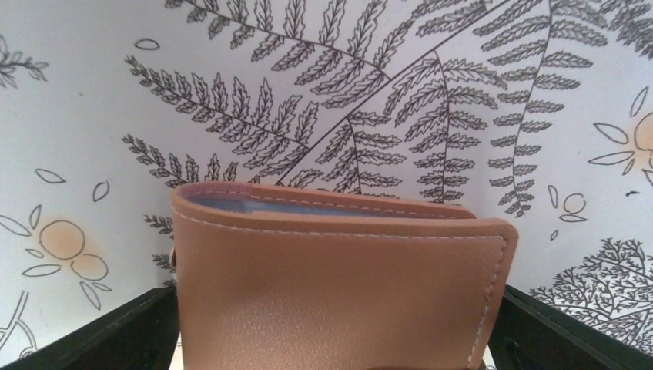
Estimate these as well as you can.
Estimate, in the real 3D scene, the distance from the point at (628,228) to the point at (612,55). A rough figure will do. 2 inches
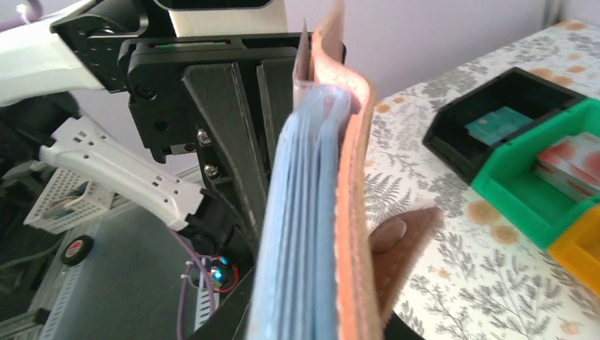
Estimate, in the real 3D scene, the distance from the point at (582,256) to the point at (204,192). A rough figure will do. 18 inches
